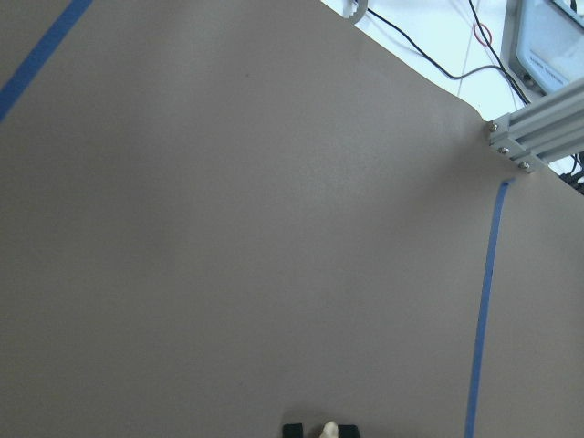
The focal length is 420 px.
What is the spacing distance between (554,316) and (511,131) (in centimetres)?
19.2

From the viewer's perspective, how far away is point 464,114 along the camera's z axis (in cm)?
44.4

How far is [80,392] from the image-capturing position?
0.770ft

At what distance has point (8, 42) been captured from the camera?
0.263m

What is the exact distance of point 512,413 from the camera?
370mm

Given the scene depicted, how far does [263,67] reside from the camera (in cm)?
34.5

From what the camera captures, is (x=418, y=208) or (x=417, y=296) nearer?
(x=417, y=296)

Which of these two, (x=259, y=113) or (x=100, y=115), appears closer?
(x=100, y=115)

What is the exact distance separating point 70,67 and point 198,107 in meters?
0.085

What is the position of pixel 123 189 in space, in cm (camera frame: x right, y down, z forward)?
(-10.8, -2.1, 27.3)

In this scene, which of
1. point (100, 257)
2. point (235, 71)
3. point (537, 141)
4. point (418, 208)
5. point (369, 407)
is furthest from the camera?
point (537, 141)

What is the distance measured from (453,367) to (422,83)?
0.889 ft

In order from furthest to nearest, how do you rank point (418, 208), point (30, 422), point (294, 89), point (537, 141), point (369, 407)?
point (537, 141)
point (418, 208)
point (294, 89)
point (369, 407)
point (30, 422)

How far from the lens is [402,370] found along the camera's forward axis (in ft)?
1.091

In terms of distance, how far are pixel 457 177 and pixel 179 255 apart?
28.2 centimetres

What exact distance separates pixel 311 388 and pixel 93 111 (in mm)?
236

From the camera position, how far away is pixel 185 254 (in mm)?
280

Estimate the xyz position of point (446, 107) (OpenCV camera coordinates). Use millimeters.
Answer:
(158, -117, 435)

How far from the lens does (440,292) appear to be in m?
0.370

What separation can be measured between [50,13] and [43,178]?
0.377ft

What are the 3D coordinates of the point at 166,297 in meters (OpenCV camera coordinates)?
(-0.079, 0.048, 0.268)

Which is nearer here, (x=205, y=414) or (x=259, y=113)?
(x=205, y=414)

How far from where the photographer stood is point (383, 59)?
1.349 feet
